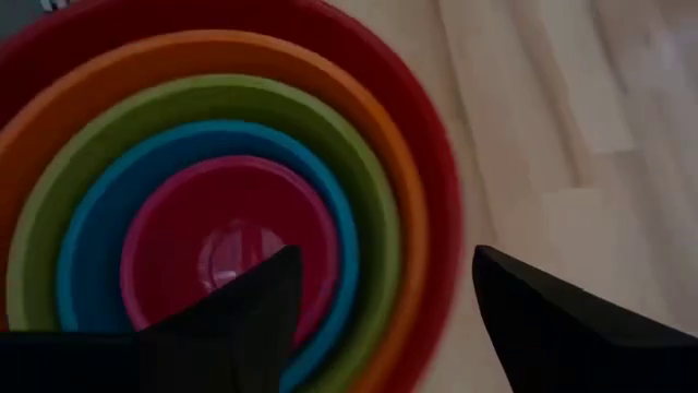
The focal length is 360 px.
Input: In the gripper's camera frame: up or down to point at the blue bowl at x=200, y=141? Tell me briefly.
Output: Go up to aim at the blue bowl at x=200, y=141.
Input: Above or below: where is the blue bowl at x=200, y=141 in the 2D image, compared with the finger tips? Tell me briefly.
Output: The blue bowl at x=200, y=141 appears above the finger tips in the 2D image.
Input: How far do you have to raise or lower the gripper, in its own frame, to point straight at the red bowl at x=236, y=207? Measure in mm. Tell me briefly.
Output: Move the gripper 27 millimeters down.
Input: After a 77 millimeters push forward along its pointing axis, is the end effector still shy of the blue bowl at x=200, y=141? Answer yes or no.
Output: Yes
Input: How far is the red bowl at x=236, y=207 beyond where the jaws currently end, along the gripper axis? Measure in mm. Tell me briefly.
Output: Looks like 108 millimeters.
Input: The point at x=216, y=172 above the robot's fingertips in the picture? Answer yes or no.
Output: Yes.
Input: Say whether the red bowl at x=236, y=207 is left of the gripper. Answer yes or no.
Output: Yes
